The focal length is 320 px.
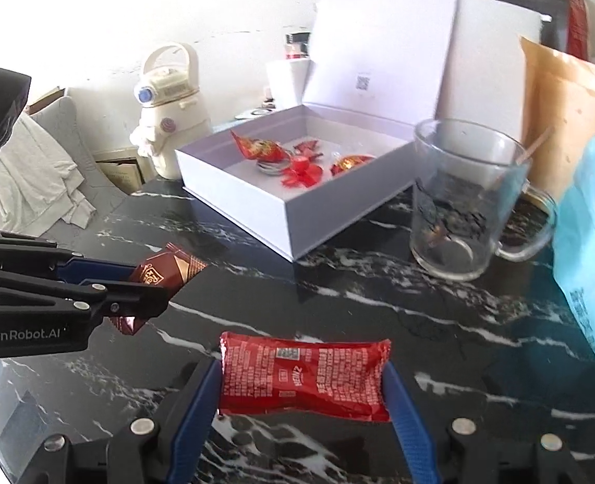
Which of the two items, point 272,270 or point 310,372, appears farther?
point 272,270

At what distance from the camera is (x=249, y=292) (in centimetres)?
25.1

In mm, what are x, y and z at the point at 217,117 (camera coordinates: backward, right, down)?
(-773, -205, -327)

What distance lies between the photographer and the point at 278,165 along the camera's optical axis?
39.7 centimetres

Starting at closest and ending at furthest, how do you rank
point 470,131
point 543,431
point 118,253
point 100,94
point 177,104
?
point 543,431
point 470,131
point 118,253
point 177,104
point 100,94

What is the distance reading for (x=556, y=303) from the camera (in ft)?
0.663

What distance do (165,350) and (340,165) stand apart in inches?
10.03

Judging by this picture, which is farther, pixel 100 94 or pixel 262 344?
pixel 100 94

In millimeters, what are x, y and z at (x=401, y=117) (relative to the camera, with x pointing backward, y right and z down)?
(-364, 128, -157)

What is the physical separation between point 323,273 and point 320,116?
0.981ft

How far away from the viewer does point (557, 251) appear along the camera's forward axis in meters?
0.225

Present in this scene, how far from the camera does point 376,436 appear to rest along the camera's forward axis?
151 millimetres

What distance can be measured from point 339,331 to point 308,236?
0.092 m

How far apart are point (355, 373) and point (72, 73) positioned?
4.237 ft

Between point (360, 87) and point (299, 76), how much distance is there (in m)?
0.114

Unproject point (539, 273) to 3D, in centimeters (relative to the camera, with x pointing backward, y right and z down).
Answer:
(-23.1, 22.1, 2.2)

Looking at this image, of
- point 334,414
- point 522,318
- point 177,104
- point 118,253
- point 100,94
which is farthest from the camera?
point 100,94

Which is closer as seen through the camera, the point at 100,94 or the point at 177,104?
the point at 177,104

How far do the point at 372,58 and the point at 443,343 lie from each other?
0.363m

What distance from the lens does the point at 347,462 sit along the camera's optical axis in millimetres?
142

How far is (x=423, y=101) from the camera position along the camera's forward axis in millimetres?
338

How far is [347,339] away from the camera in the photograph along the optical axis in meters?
0.207

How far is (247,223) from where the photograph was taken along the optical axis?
1.008 ft
